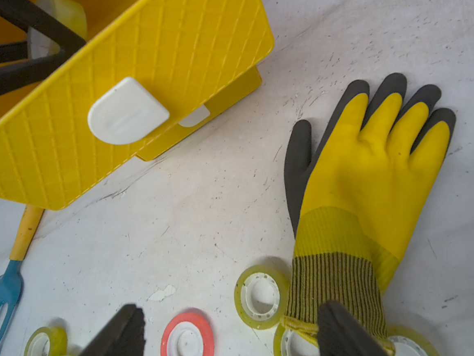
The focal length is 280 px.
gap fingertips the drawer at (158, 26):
118 millimetres
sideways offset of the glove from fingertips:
Right: 114 millimetres
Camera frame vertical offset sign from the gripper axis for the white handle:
Up
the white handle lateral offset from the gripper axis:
Left: 53 millimetres
